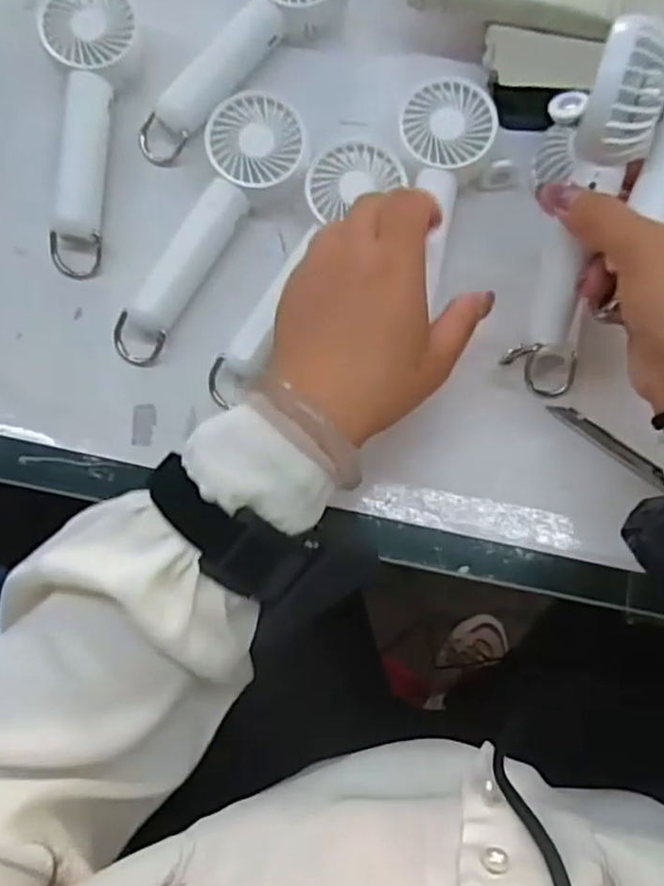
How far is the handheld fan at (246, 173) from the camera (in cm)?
39.9
